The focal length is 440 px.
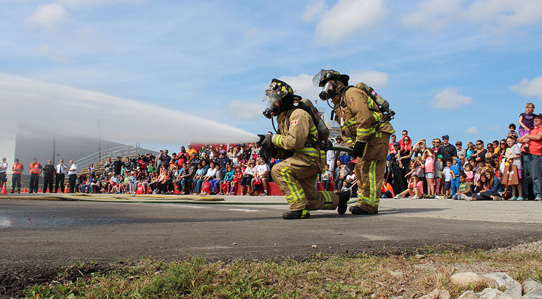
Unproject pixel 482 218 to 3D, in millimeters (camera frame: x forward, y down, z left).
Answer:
(5602, 874, -2663)

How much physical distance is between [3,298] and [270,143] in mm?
4159

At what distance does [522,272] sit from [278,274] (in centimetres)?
126

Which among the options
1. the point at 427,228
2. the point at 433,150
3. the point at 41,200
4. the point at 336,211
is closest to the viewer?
the point at 427,228

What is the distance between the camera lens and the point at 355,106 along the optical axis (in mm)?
5977

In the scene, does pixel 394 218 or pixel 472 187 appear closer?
pixel 394 218

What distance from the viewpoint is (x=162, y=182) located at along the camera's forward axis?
65.6 ft

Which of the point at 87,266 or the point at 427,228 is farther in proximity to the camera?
the point at 427,228

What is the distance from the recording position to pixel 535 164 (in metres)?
10.0

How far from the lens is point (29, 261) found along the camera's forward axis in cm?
261

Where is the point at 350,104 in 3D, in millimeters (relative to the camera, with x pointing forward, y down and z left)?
(6086, -621, -1090)

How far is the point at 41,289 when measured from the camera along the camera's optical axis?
2.05m

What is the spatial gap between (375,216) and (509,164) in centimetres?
611

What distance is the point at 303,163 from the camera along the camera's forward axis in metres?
5.77

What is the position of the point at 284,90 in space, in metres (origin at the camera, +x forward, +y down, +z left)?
(5.95, -0.79, -0.18)

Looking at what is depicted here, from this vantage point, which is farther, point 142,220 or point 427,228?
point 142,220

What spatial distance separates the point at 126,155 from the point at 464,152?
81.3 ft

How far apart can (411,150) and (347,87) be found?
7719 millimetres

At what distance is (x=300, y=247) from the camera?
10.7 feet

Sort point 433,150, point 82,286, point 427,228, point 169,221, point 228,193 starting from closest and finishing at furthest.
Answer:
point 82,286 < point 427,228 < point 169,221 < point 433,150 < point 228,193

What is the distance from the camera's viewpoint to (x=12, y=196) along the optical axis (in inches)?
481

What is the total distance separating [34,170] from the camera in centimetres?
2178

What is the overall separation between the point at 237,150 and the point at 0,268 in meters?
16.4
